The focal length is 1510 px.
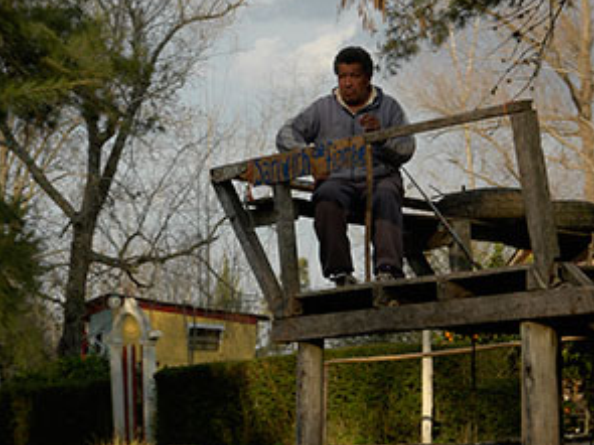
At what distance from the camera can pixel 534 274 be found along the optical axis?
28.4 feet

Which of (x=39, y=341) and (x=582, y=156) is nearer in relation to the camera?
(x=39, y=341)

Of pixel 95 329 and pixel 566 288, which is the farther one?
pixel 95 329

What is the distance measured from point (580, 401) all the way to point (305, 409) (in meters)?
8.45

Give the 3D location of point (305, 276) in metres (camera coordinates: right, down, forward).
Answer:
(0.28, 1.84, 51.50)

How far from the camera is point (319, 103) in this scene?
10.1 meters

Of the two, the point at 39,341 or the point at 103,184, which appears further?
the point at 103,184

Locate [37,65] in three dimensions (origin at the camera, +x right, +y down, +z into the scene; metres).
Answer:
(-2.46, -1.49, 14.69)

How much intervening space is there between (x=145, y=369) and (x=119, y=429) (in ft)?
8.39

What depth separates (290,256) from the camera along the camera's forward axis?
10151mm

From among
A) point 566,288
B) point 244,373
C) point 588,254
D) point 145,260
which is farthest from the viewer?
point 145,260

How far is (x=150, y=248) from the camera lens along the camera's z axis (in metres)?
39.7

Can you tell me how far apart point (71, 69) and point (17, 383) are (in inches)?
567

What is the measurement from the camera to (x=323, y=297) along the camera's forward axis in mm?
10058

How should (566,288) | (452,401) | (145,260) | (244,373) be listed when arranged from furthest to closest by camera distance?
(145,260) → (244,373) → (452,401) → (566,288)

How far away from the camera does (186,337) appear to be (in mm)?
34199

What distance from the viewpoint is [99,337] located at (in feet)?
112

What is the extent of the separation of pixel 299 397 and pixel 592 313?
116 inches

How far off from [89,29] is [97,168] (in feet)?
54.6

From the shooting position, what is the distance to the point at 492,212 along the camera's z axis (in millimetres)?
9555

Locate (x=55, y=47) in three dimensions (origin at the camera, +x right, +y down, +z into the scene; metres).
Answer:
(-2.27, -1.65, 14.58)

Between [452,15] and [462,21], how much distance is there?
103 millimetres

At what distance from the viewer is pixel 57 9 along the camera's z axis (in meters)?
15.3
